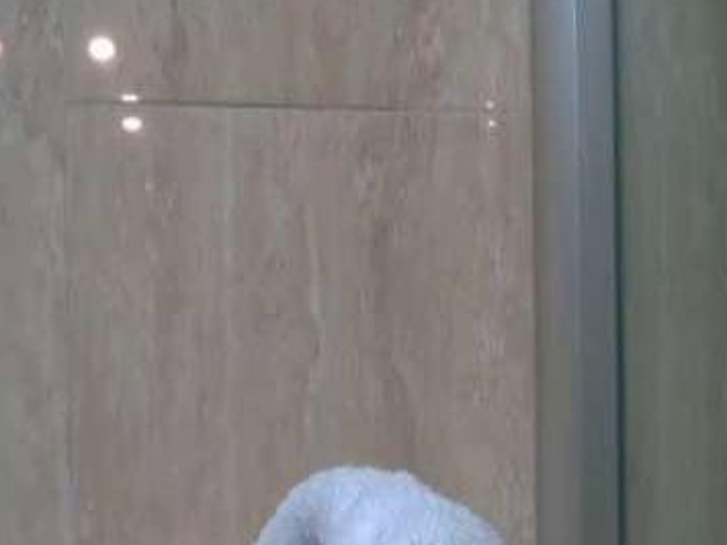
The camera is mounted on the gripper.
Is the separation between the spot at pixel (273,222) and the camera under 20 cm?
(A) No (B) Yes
(A) No
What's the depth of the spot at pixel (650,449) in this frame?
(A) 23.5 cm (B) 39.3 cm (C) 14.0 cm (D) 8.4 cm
(B) 39.3 cm
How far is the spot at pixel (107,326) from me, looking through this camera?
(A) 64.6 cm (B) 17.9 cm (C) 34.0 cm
(C) 34.0 cm
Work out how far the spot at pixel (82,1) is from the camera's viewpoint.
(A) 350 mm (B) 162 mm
(A) 350 mm
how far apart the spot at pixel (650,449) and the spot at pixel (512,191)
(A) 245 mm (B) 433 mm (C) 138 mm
(C) 138 mm
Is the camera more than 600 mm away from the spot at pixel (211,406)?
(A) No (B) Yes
(A) No
